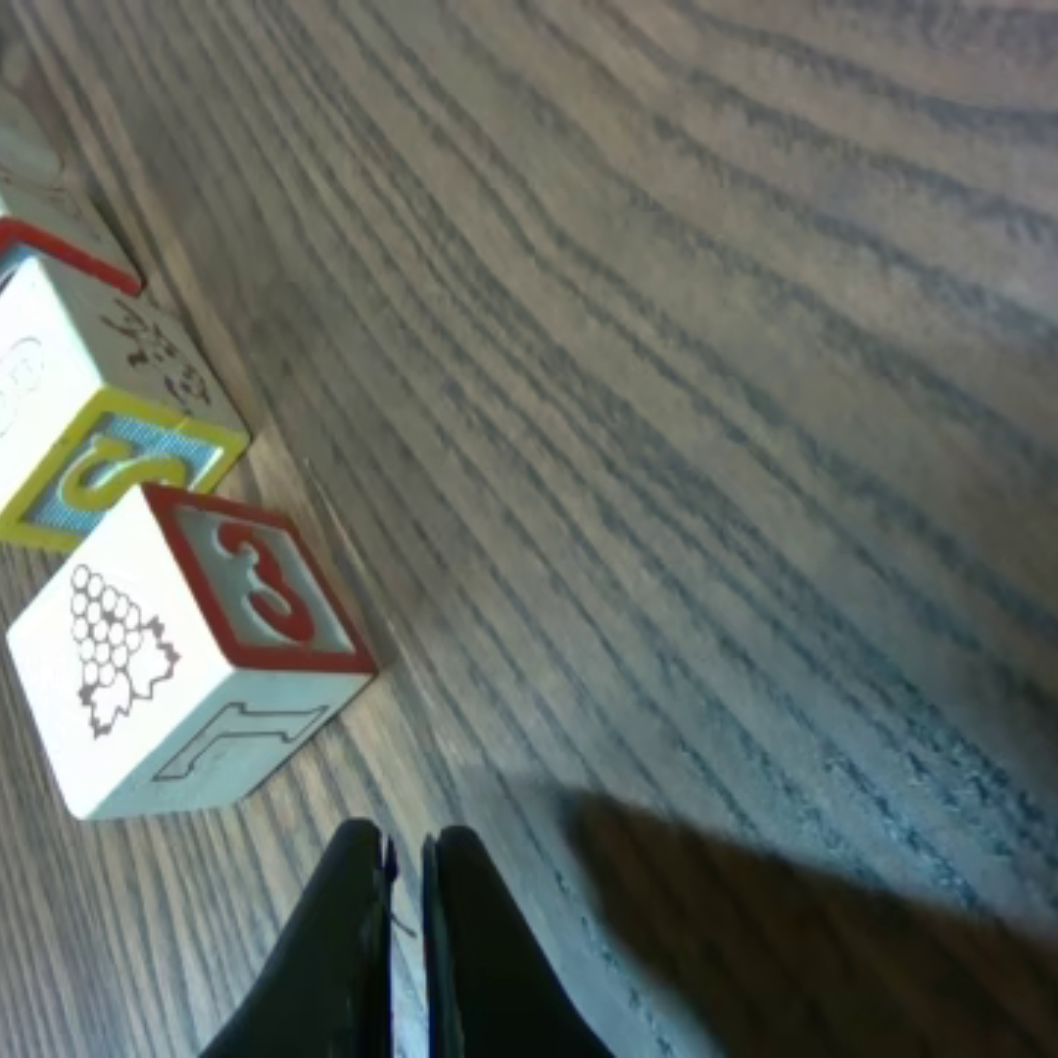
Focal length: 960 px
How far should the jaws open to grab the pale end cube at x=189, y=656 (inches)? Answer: about 1.7in
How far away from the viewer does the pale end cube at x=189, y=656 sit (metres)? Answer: about 0.109m
